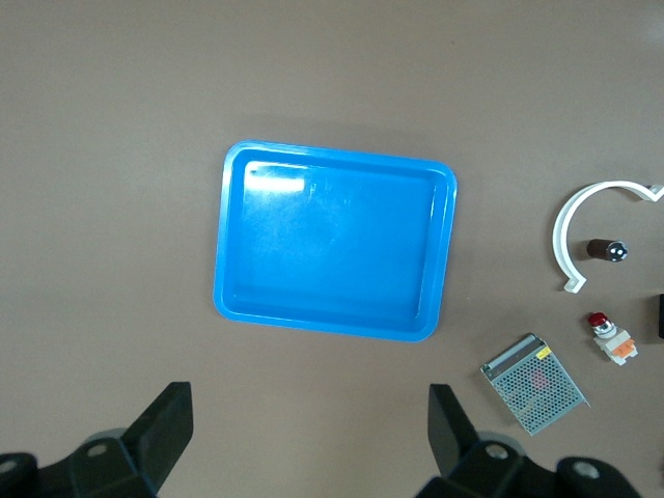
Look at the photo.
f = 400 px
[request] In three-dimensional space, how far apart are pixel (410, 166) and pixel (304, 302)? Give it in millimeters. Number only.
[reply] 256
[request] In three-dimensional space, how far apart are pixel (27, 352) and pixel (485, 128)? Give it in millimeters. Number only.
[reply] 790
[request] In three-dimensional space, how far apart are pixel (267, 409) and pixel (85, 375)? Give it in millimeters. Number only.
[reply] 296
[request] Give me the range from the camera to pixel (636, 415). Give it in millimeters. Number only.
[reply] 634
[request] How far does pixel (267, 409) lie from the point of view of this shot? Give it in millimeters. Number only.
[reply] 641
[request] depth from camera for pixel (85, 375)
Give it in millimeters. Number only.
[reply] 638
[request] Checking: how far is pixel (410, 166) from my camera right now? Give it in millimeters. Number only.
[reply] 568
